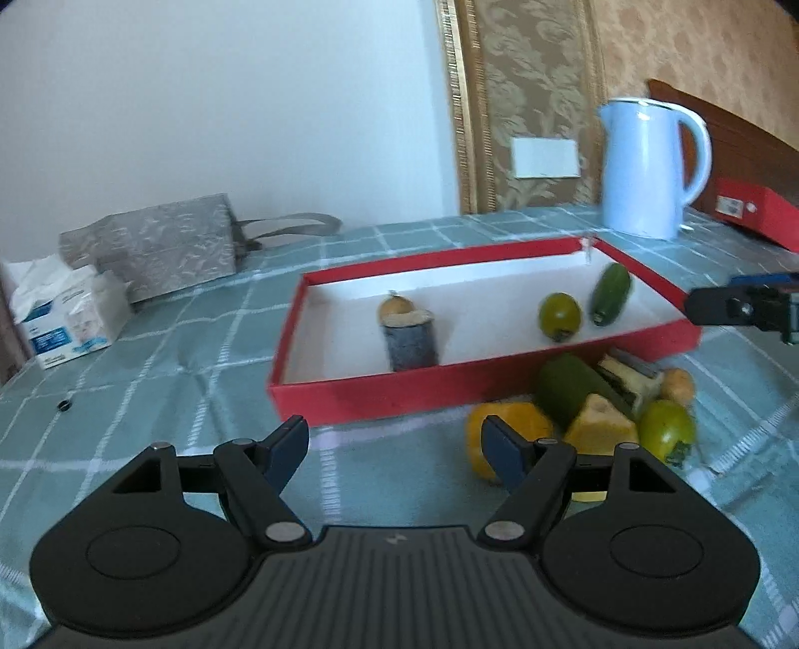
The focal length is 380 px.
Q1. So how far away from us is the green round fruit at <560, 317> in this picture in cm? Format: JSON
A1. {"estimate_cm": 25.3}

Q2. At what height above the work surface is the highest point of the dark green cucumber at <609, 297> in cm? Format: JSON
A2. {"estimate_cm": 3.6}

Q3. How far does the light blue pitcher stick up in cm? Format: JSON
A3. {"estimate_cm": 21.4}

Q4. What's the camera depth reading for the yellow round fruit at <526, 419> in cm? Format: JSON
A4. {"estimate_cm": 17.3}

